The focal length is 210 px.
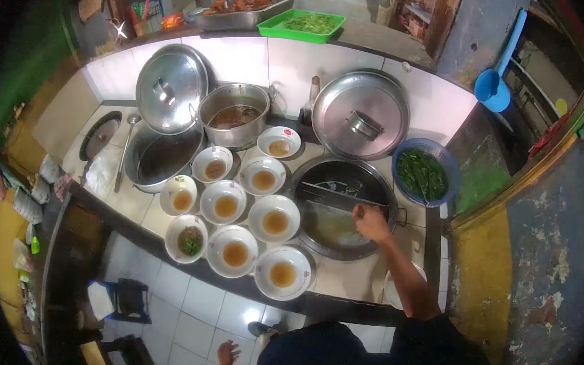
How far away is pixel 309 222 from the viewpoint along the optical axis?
2.794ft

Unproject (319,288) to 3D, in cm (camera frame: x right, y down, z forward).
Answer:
(8.1, 31.8, 57.3)

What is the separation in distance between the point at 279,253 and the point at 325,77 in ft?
2.011

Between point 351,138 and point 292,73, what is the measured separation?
323mm

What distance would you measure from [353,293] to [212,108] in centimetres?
88.0

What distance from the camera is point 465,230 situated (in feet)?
4.176

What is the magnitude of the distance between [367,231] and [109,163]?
1143 mm

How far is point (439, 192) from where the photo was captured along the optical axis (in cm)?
66.5

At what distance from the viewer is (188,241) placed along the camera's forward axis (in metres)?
0.605

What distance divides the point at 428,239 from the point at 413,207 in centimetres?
13.9

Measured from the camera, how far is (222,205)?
67.5 centimetres

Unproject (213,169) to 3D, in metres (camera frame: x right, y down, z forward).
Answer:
(-0.298, -0.051, 0.764)

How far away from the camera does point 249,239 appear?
0.605 m

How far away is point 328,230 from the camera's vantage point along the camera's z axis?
0.825 m

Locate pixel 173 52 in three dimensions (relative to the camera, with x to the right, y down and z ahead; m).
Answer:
(-0.510, -0.551, 0.663)

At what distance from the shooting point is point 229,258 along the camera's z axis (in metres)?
0.597

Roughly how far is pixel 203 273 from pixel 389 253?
1.923 feet

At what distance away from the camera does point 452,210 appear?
1.559 metres
